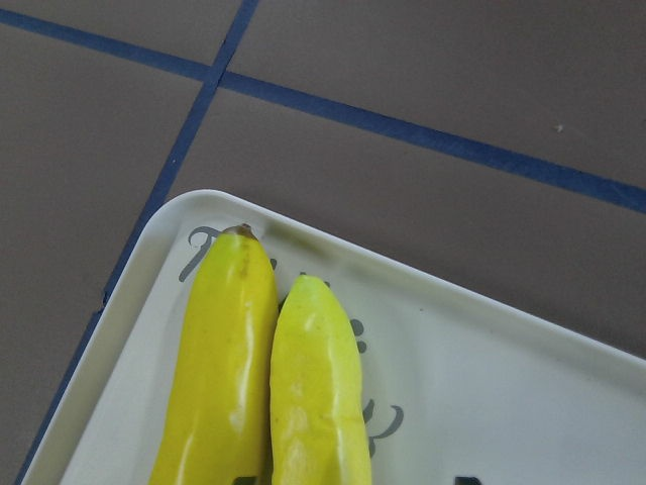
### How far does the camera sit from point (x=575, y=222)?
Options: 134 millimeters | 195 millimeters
195 millimeters

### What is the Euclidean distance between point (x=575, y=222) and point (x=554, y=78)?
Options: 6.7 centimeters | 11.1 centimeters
6.7 centimeters

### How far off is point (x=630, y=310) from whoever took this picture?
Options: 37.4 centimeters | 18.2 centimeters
18.2 centimeters

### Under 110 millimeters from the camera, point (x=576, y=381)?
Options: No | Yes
No

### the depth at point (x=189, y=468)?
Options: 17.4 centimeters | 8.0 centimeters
17.4 centimeters

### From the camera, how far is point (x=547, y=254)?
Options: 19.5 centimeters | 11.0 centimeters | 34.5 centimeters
19.5 centimeters

